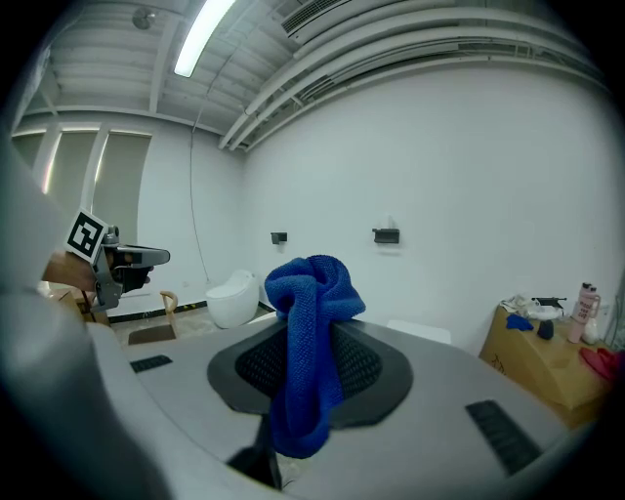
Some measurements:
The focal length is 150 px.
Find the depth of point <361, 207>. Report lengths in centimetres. The camera is 107.9 centimetres from point <361, 207>.
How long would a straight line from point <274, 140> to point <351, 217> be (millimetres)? Looks like 1566 millimetres.
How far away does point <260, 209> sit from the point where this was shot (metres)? Maybe 1.928 metres.
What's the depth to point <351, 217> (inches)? It's roughly 44.8 inches from the lens.
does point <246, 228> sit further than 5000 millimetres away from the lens no
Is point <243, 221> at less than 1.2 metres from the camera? no
